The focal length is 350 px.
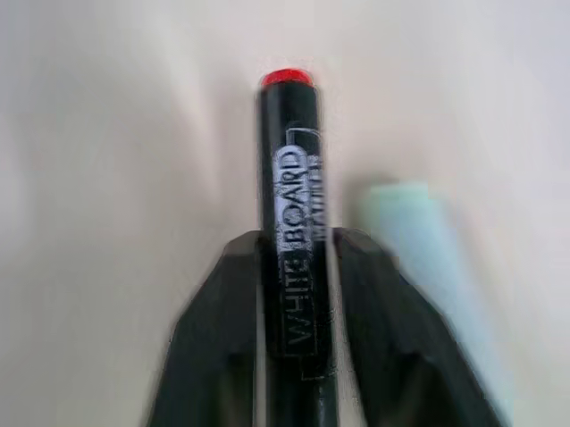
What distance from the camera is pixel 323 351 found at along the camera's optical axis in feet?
0.280

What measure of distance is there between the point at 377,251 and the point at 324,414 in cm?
4.2

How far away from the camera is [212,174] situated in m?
0.111

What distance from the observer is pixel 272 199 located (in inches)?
3.61

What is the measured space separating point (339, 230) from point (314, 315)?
2.3 cm

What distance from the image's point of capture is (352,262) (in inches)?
3.02

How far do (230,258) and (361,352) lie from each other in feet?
0.113

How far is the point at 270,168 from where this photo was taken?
0.093 m

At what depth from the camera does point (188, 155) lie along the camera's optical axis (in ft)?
0.365

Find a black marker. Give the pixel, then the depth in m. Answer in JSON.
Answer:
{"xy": [294, 160], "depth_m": 0.091}

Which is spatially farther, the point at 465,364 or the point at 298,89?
the point at 298,89

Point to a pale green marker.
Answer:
(415, 240)

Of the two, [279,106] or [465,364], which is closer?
[465,364]

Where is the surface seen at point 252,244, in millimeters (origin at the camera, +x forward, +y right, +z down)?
(88, -8, 8)

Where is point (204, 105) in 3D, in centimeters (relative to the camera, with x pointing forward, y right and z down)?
(11.5, -2.6, -3.5)

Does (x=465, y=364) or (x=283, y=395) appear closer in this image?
(x=465, y=364)

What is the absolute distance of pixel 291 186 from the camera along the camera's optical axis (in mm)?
90

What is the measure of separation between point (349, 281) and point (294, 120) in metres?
0.044

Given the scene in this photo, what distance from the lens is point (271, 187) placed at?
92mm
